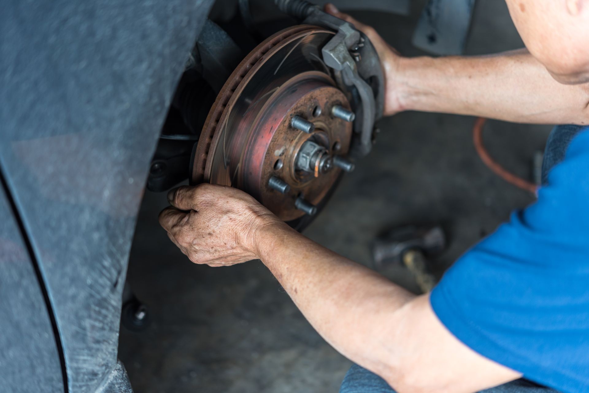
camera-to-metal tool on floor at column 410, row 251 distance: 142.6 centimeters
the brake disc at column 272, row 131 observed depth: 98.2 centimeters
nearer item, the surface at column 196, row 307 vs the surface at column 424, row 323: the surface at column 424, row 323
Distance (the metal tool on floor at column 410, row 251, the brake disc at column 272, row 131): 53.8 centimeters
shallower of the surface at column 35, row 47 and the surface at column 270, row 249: the surface at column 35, row 47
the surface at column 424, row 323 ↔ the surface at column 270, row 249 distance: 21.1 centimeters
